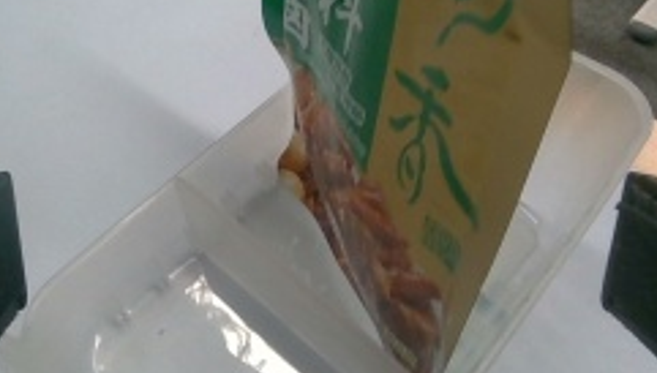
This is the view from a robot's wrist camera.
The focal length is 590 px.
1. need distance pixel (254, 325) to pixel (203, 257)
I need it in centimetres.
about 4.4 cm
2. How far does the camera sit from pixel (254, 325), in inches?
about 11.0 in
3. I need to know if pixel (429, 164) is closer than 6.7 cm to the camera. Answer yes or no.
no
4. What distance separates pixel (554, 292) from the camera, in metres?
about 0.297 m
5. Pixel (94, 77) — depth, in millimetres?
about 361 mm
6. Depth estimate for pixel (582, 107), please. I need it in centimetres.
about 26.2 cm
